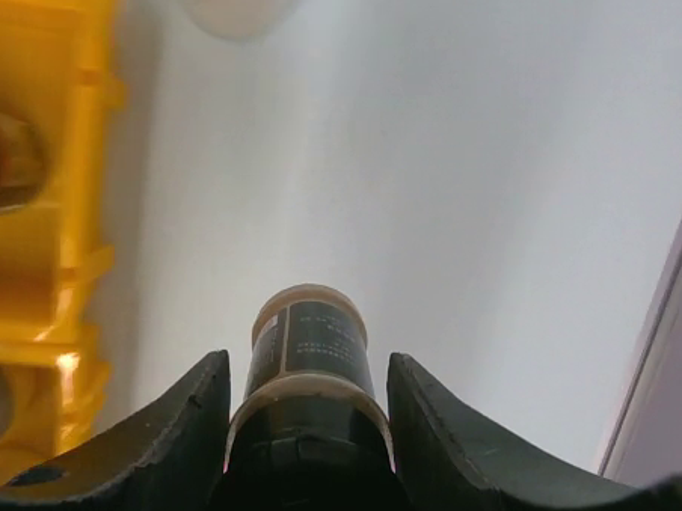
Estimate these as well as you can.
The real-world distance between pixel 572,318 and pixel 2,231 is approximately 36 cm.
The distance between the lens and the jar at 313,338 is 15 cm.
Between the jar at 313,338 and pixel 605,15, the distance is 33 cm.
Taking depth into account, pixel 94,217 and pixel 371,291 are 17 cm apart.
